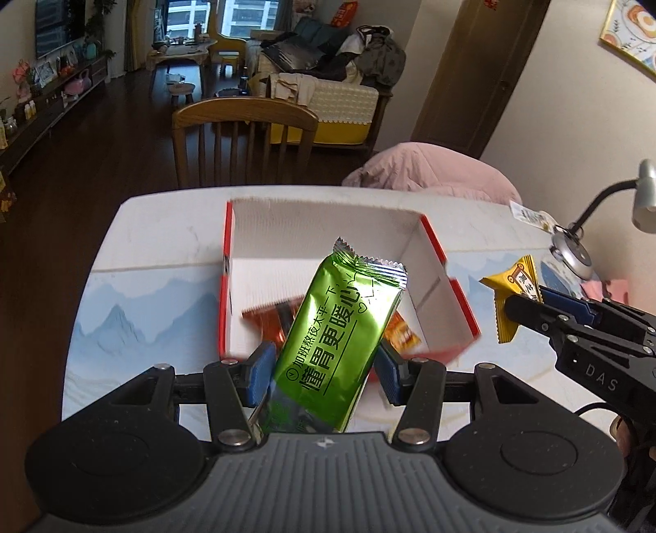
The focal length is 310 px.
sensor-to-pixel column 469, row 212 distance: 0.69 m
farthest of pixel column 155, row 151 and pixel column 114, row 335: pixel column 155, row 151
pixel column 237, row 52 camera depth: 3.43 m
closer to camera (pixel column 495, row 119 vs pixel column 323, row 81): pixel column 323, row 81
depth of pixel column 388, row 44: 1.62 m
